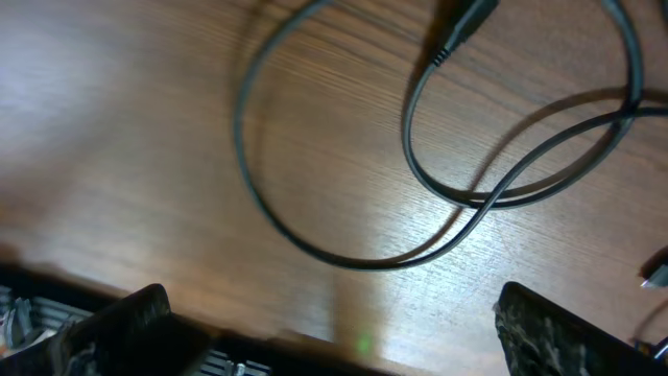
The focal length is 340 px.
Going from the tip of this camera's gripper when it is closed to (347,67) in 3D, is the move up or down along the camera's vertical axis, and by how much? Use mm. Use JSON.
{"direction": "up", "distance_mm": 107}

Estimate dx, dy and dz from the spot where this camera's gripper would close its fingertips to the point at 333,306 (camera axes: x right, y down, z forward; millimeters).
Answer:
(3, 79, 228)

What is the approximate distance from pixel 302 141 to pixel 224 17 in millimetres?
89

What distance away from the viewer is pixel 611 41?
0.596ft

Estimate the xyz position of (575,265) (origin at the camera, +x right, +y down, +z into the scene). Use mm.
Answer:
(192, 62, 264)

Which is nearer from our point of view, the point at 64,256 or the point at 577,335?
the point at 577,335

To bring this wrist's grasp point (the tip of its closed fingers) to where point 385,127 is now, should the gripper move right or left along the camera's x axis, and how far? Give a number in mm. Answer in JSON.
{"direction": "right", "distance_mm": 36}

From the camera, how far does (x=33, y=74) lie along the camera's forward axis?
0.763ft

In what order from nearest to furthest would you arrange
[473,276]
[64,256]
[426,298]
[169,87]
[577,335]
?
[577,335] < [169,87] < [473,276] < [426,298] < [64,256]

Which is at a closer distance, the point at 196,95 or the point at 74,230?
the point at 196,95

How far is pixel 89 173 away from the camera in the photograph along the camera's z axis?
0.897 ft

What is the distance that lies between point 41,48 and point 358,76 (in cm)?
21.1

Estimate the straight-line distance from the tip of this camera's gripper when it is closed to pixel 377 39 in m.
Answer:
0.159

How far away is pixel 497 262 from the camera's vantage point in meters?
0.272

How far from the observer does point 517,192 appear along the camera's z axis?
23.7cm

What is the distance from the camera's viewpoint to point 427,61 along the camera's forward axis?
19.8 cm

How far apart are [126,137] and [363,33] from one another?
0.187 m

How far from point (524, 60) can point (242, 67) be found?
167 millimetres

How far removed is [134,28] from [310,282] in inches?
9.27

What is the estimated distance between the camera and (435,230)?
0.860ft

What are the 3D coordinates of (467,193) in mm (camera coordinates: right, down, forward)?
(97, 5, 241)

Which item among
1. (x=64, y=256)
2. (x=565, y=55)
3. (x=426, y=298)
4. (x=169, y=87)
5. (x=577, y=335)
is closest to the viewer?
(x=577, y=335)

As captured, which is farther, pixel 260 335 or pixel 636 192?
pixel 260 335

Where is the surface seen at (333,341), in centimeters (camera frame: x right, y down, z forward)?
(0.3, 16.1, 35.2)

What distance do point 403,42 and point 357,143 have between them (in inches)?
2.73

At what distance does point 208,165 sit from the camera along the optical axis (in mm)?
255

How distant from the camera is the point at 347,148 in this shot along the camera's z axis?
23.4 cm
